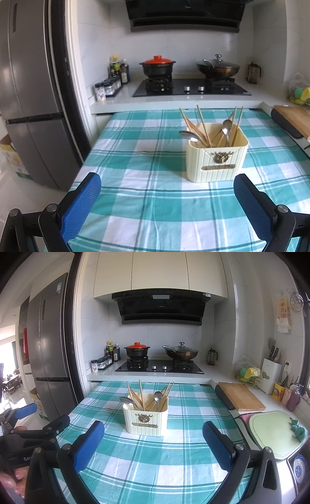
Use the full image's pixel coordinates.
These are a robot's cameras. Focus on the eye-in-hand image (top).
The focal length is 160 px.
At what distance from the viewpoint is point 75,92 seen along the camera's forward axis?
767mm

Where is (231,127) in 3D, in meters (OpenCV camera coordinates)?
(0.232, 0.005, 0.441)

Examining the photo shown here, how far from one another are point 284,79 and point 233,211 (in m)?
0.958

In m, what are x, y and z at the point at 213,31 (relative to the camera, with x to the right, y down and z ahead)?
(0.476, -0.802, 1.094)

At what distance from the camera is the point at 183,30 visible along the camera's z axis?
1.122 metres

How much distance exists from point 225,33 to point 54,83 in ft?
4.366

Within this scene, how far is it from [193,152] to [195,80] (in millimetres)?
983

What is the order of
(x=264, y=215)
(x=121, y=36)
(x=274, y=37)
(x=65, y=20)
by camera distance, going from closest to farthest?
(x=264, y=215), (x=65, y=20), (x=274, y=37), (x=121, y=36)

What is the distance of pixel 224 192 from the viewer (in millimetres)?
370

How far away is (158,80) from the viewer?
3.428 ft

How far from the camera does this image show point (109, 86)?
37.53 inches

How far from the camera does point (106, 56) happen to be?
1.120 metres

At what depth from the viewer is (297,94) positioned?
67.1cm

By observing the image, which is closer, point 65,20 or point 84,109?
point 65,20

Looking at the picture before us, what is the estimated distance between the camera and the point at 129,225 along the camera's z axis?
31.8 cm

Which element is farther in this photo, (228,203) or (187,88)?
(187,88)

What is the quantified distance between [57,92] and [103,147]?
0.488m
